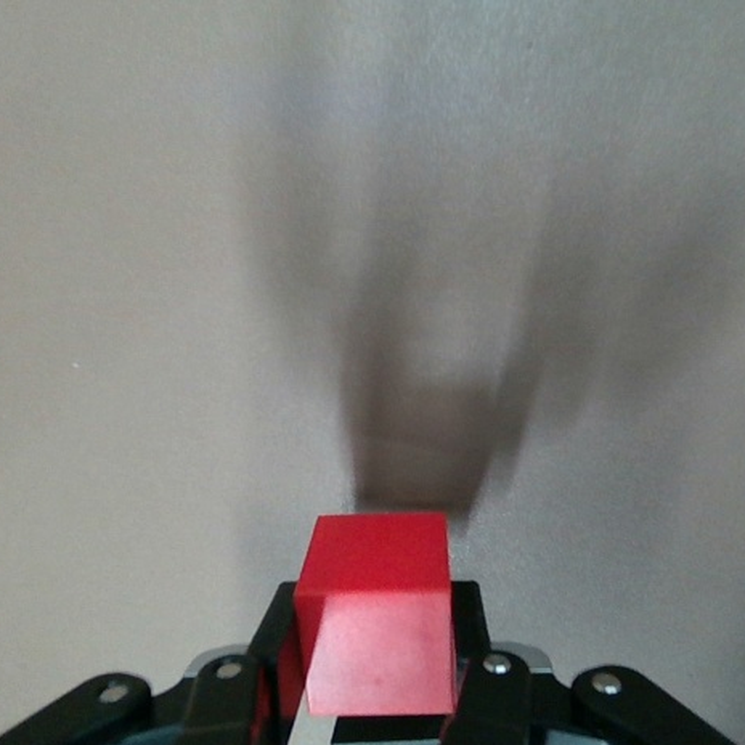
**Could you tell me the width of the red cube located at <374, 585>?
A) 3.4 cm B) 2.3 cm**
A)

